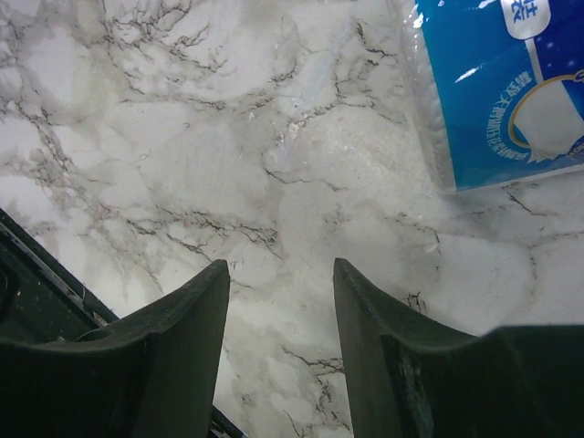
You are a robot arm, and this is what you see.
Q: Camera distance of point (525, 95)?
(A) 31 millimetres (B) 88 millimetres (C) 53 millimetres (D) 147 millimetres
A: (B)
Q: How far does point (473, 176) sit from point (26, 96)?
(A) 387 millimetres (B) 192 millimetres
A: (A)
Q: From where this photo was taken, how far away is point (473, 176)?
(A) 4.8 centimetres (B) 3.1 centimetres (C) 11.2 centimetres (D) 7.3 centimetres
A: (C)
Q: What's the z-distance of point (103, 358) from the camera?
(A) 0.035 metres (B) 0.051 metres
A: (B)
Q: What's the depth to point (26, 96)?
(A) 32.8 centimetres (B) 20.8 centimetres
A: (A)
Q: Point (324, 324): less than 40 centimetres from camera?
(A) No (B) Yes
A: (B)
